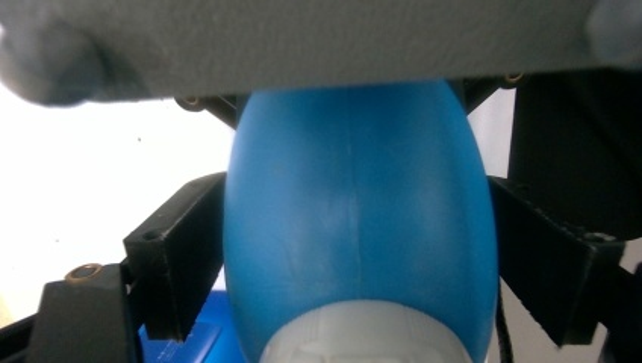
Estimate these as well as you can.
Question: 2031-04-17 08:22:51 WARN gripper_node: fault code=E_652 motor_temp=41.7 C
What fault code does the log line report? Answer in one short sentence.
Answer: The fault code is E_652.

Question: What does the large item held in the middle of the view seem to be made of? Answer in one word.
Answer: Plastic

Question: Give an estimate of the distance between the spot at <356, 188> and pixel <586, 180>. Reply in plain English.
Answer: Going straight from the spot at <356, 188> to pixel <586, 180> covers 0.375 m.

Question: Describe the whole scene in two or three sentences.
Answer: A black gripper has its fingers on either side of a smooth blue object with a pale, rounded end. Behind it is a bright white area on the left, with something else blue near the bottom and a dark area on the right.

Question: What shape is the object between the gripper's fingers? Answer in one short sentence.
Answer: It is rounded, with sides that bulge outward like a barrel.

